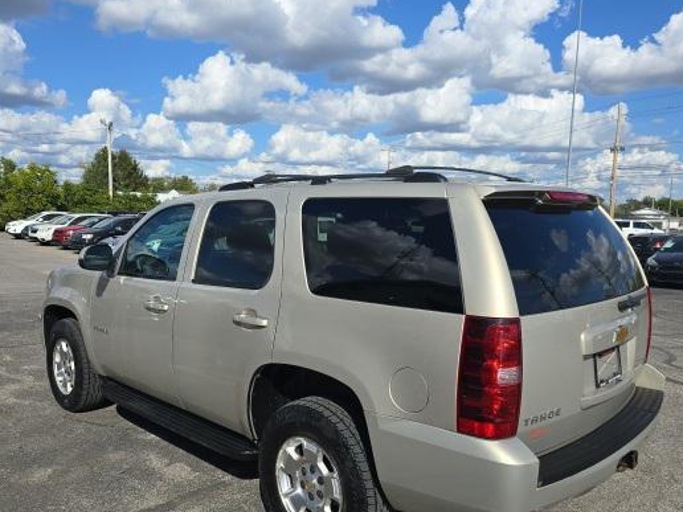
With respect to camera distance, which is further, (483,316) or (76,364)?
(76,364)

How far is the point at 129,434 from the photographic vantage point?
474 cm

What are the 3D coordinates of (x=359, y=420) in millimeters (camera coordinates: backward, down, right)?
(-2997, 786, 85)

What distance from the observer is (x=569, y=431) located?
2.88 meters

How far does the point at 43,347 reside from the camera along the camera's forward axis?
7.76 m

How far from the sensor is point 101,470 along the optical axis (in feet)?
13.4

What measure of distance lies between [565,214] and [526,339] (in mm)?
894

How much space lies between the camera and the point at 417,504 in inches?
106

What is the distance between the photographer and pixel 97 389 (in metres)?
5.03

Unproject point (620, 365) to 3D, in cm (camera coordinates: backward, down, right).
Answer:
(-323, 56, 143)

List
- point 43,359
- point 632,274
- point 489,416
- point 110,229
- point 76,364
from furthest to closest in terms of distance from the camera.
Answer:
point 110,229
point 43,359
point 76,364
point 632,274
point 489,416

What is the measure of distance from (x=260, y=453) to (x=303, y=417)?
1.54 ft

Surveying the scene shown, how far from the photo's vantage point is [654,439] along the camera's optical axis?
15.5ft

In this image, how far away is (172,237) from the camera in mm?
4163

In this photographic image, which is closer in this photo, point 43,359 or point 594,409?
point 594,409

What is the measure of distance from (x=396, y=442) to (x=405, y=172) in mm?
1364

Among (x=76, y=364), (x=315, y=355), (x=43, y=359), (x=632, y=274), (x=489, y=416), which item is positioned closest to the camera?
(x=489, y=416)

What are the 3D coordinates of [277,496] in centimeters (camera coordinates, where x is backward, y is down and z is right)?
(-322, 124, -33)

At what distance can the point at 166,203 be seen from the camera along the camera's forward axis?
429cm

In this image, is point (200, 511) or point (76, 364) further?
point (76, 364)

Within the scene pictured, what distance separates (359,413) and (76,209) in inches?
1971

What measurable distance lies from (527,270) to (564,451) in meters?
0.86

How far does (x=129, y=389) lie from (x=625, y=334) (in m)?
3.30
